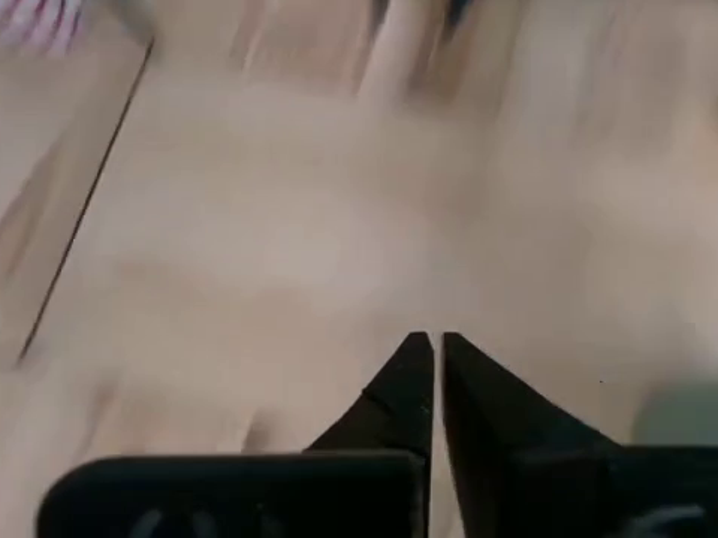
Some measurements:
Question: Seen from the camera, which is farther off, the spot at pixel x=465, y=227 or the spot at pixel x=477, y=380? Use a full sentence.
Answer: Between the spot at pixel x=465, y=227 and the spot at pixel x=477, y=380, the greater distance from the camera belongs to the spot at pixel x=465, y=227.

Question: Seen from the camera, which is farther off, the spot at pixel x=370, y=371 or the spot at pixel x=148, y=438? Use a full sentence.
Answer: Between the spot at pixel x=370, y=371 and the spot at pixel x=148, y=438, the greater distance from the camera belongs to the spot at pixel x=148, y=438.

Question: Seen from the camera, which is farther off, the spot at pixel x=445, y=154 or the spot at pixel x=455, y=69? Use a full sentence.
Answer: Between the spot at pixel x=445, y=154 and the spot at pixel x=455, y=69, the greater distance from the camera belongs to the spot at pixel x=455, y=69.

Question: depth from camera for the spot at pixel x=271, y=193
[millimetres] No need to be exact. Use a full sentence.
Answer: From the lens, the spot at pixel x=271, y=193 is about 283 mm away.

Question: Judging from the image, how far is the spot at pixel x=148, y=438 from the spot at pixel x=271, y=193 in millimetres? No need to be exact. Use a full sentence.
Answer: The direct distance between the spot at pixel x=148, y=438 and the spot at pixel x=271, y=193 works out to 168 mm.

